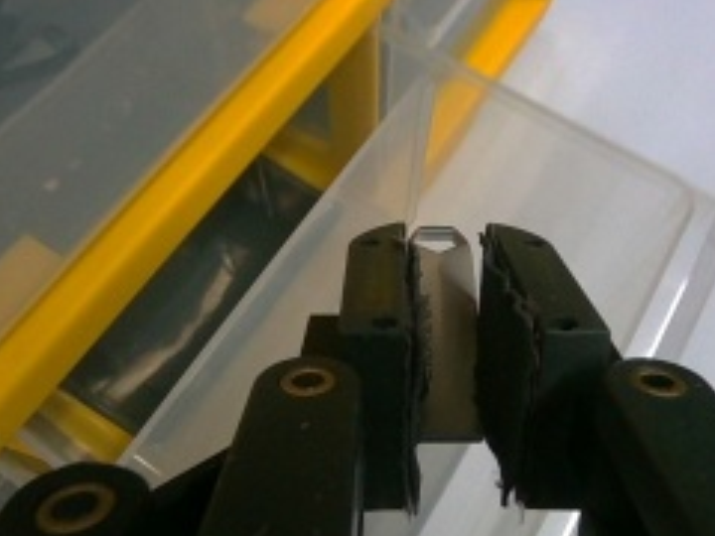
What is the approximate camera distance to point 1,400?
0.10 metres

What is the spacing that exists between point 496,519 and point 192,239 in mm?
142

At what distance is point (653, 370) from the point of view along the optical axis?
0.07 meters

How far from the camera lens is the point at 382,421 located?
0.256ft

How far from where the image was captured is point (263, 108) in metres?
0.13

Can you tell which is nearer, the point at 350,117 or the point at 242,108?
the point at 242,108

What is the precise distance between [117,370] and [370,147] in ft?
0.42

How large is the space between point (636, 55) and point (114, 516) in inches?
11.52

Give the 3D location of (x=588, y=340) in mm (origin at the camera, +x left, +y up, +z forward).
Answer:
(-27, -8, 74)

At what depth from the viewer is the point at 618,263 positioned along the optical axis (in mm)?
241

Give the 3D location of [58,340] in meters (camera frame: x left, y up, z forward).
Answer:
(0.049, -0.012, 0.109)

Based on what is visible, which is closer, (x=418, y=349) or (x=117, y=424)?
(x=418, y=349)

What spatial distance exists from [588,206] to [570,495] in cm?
19.1

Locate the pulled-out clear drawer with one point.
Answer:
(528, 183)

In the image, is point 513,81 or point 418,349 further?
point 513,81

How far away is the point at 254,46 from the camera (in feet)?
0.41

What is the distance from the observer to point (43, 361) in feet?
0.35

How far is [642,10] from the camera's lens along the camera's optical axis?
0.963 feet
